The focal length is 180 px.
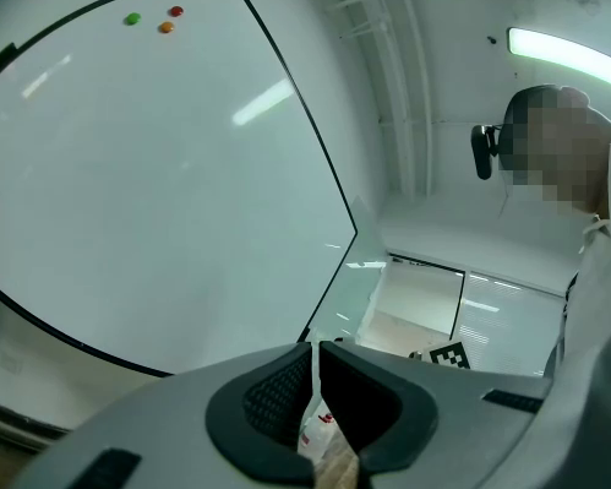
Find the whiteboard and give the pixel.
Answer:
[126, 179]

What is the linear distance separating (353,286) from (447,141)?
2.064 metres

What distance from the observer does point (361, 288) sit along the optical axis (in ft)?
5.294

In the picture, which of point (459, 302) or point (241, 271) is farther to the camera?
point (459, 302)

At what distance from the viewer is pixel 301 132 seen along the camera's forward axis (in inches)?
22.81

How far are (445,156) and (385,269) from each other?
164.6 centimetres

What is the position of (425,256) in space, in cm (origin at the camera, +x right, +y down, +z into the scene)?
(136.7, 12.6, 188.2)

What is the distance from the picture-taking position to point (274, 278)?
0.598m

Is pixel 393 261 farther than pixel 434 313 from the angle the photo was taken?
Yes

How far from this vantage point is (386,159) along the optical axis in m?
2.345

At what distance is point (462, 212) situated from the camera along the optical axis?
2.006m

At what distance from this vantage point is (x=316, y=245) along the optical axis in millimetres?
747

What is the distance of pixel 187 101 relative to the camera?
1.019 ft

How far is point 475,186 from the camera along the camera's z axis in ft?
6.247

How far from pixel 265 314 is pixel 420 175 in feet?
8.857

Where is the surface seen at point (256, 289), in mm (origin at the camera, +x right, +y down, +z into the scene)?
(-150, 138, 545)

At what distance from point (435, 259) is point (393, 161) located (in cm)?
142.7

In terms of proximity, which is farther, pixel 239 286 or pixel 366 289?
pixel 366 289
